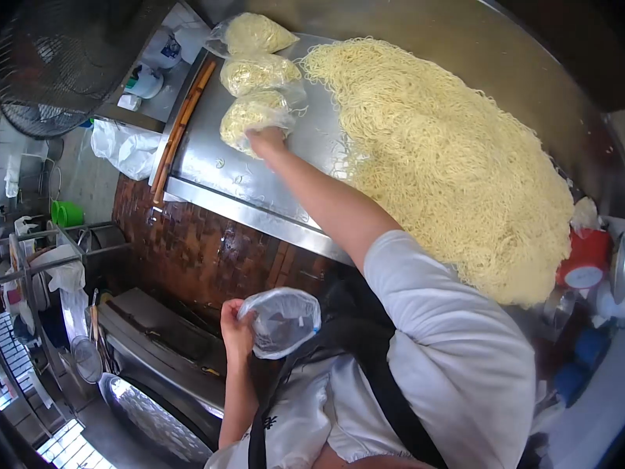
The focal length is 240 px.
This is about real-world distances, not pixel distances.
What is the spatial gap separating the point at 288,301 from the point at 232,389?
0.222 meters

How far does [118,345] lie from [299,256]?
47.15 inches

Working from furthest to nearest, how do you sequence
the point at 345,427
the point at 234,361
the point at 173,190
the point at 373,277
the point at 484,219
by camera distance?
the point at 173,190, the point at 484,219, the point at 234,361, the point at 373,277, the point at 345,427

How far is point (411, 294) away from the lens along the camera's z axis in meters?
0.238

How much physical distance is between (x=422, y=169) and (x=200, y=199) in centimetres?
58.8

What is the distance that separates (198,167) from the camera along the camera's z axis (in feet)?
2.106

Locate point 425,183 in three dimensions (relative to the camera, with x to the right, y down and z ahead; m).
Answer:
(0.259, -0.117, 0.502)

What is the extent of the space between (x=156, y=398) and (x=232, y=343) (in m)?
1.021

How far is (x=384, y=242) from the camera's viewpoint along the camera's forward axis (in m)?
0.313

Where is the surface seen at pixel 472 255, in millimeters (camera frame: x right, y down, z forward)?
(433, 55, 548)

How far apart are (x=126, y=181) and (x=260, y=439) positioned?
208.2 cm

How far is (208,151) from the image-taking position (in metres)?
0.638

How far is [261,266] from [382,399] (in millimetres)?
1403

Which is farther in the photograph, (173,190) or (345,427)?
(173,190)

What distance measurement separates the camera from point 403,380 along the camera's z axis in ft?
0.591

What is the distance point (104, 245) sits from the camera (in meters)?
1.687

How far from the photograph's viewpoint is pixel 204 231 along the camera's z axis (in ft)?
5.046

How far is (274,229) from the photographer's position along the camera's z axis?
62.2 centimetres

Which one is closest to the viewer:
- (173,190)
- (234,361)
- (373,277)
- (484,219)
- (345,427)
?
(345,427)

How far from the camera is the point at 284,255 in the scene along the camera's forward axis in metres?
1.506

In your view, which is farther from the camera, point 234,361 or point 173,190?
point 173,190

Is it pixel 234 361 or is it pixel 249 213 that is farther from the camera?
pixel 249 213

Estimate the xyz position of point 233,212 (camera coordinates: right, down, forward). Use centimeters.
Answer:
(-21.4, -6.1, 63.0)
